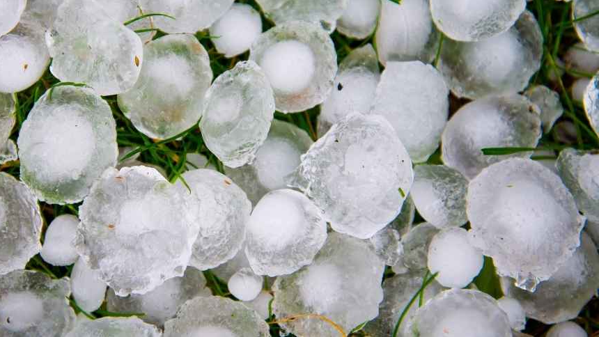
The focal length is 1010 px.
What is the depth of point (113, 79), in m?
0.348
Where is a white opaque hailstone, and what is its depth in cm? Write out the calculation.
Location: (513, 220)
Edge pixels: (494, 163), (552, 274)
Span in pixels = √((552 - 494)² + (274 - 163)²) = 125 px
True span ≈ 4.3 cm
Distance from the camera = focal length × true span / span in pixels = 1010 × 4.3 / 125 = 34.7 cm
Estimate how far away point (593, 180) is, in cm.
35.8
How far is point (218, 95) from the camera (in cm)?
34.7
